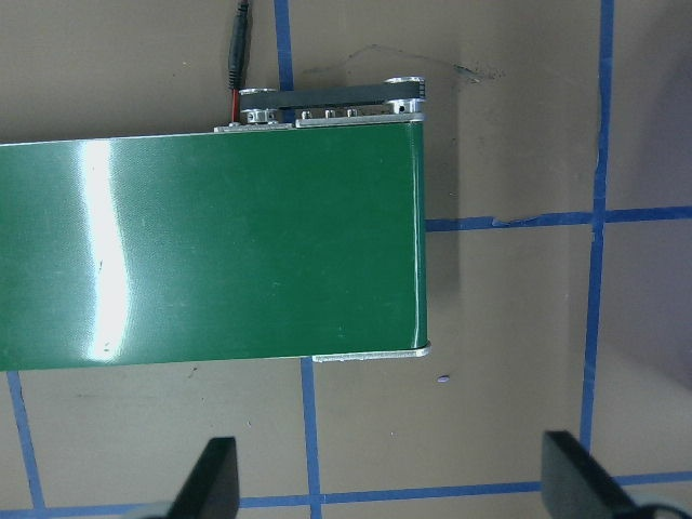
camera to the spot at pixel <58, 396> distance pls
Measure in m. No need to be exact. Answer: Around 0.41 m.
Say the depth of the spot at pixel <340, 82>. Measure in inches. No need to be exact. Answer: Around 14 in.
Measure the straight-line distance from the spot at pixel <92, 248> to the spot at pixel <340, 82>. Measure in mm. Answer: Around 206 mm.
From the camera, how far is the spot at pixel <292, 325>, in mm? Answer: Around 334 mm.
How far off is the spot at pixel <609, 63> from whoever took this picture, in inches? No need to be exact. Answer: Around 14 in.
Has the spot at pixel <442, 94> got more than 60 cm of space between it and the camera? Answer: No.
